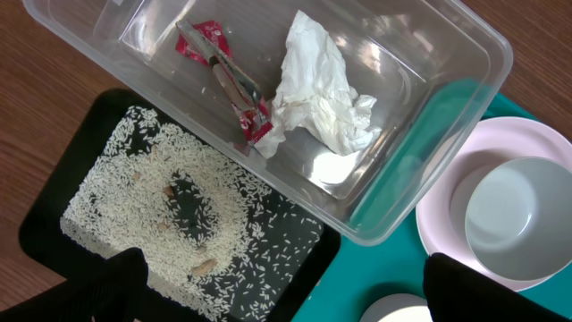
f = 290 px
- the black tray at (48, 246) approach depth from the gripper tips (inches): 6.6
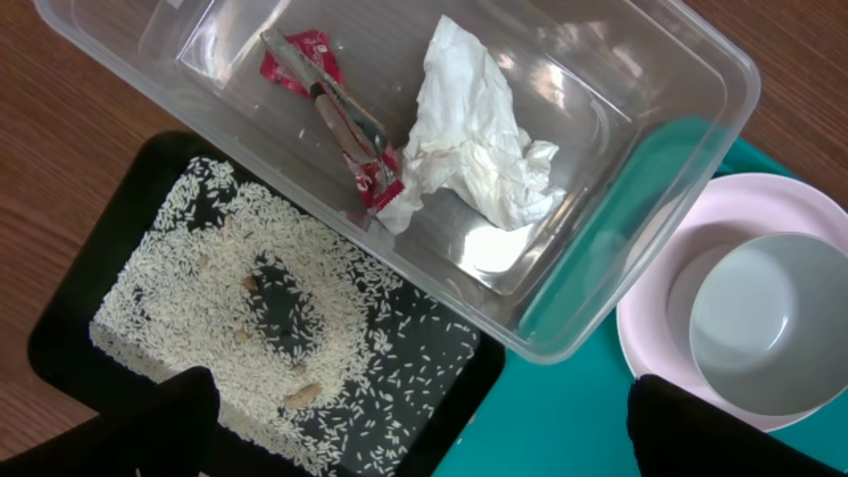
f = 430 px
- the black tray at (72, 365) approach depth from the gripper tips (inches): 6.2
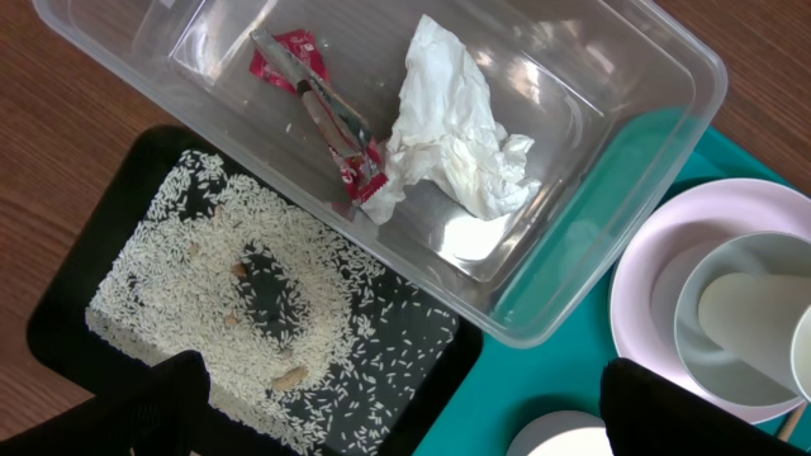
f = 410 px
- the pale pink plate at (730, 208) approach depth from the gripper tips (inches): 8.5
